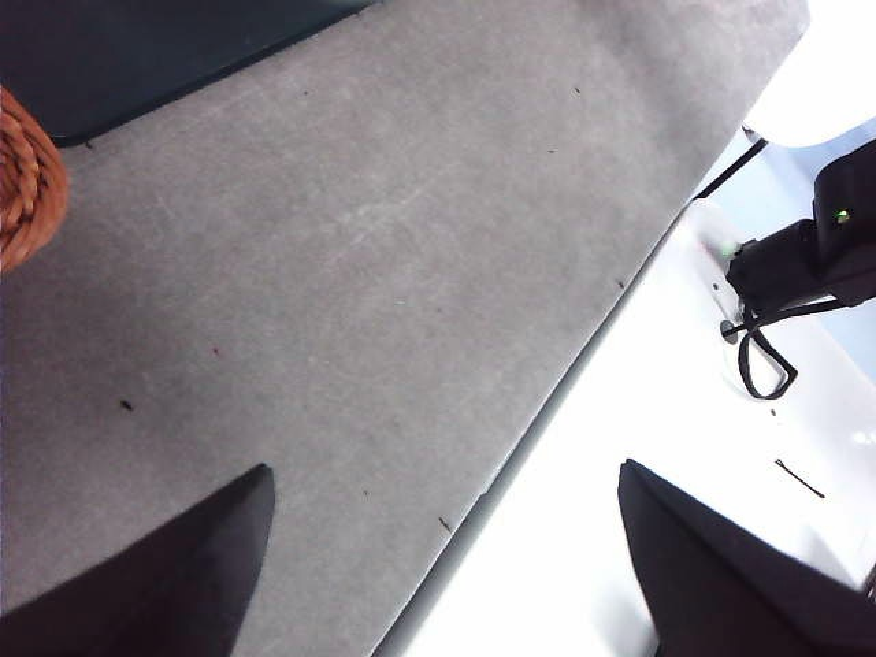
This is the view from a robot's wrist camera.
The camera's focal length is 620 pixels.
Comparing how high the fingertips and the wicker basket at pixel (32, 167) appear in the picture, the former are lower.
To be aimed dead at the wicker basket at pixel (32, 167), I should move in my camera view up.
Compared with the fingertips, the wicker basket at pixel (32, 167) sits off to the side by 143 millimeters left.
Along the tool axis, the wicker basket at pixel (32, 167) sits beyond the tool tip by 114 millimeters.
